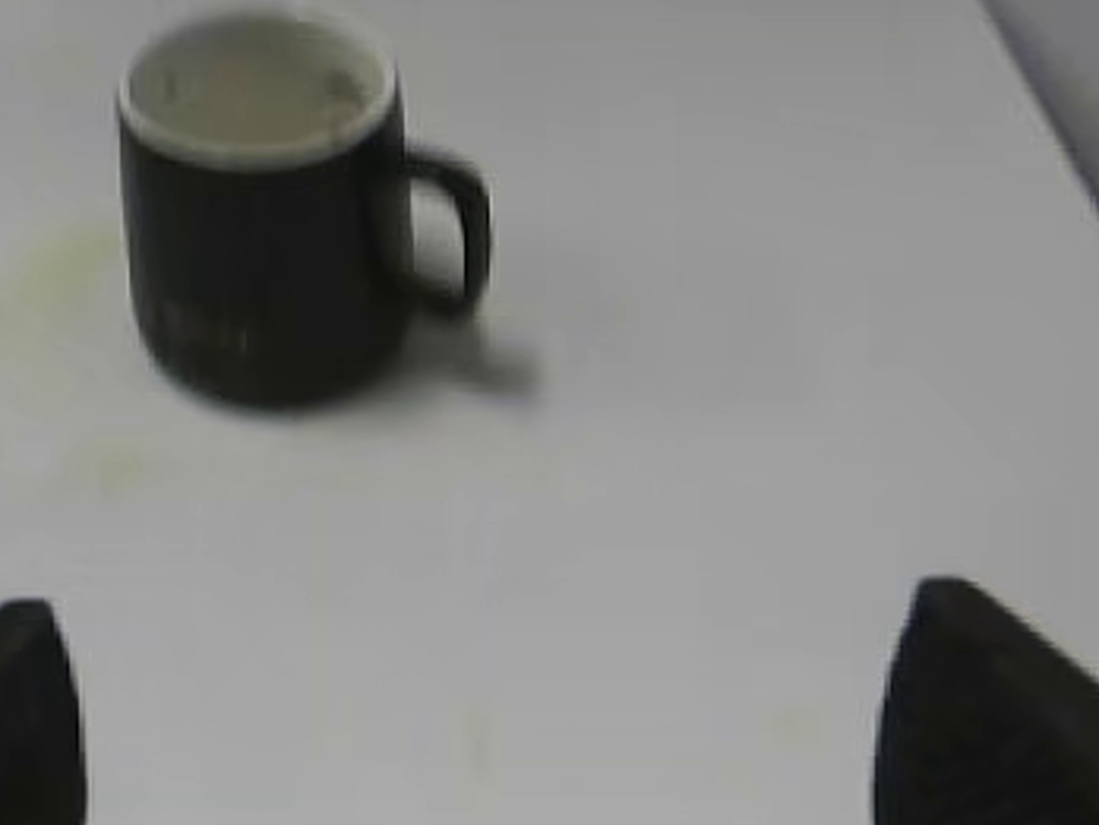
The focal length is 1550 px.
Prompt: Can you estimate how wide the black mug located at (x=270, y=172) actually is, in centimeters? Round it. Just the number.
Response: 10

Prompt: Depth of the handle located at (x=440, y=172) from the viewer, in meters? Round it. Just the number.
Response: 0.44

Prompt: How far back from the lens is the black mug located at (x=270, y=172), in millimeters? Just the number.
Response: 415

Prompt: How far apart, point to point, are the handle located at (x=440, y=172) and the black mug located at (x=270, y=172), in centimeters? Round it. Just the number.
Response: 5

